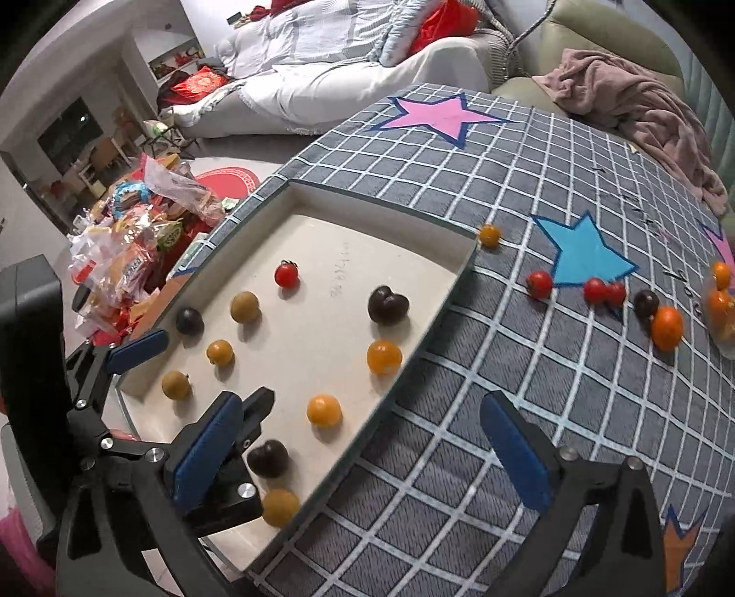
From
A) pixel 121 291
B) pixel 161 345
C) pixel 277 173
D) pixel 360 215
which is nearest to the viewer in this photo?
pixel 161 345

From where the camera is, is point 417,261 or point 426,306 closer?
point 426,306

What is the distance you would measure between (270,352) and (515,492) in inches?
8.07

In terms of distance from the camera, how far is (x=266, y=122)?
125.9 centimetres

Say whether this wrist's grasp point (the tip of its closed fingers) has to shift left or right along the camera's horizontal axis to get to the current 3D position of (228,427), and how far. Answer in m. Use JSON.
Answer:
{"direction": "left", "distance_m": 0.051}

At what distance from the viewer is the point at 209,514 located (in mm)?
73

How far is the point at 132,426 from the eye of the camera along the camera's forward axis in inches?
6.72

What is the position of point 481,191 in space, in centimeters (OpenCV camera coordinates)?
(12.7, -12.9, 25.8)

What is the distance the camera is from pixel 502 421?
0.285 ft

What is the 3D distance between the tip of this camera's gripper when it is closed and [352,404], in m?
0.06

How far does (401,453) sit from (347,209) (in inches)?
8.37

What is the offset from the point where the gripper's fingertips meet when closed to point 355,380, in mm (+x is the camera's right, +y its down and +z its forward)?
(-5, 9, 62)

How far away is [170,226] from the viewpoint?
1.692ft

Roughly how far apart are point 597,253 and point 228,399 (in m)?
0.31

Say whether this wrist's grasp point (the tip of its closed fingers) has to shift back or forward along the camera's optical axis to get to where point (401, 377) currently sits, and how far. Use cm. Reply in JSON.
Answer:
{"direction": "forward", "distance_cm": 3.8}

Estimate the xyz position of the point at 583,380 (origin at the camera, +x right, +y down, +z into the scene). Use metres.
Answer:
(0.162, 0.048, 0.155)

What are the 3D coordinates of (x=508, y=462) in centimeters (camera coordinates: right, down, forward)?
(5.1, 5.2, 7.9)

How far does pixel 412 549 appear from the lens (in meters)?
0.13

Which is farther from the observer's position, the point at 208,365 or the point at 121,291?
the point at 121,291

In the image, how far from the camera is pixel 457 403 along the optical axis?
17.0 cm

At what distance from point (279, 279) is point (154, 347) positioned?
0.12 metres

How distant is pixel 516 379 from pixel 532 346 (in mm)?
29

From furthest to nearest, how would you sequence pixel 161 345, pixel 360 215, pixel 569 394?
pixel 360 215
pixel 161 345
pixel 569 394

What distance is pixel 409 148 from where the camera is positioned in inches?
12.57

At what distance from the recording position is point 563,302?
7.32 inches

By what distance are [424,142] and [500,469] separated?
14.74 inches

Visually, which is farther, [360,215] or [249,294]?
[360,215]
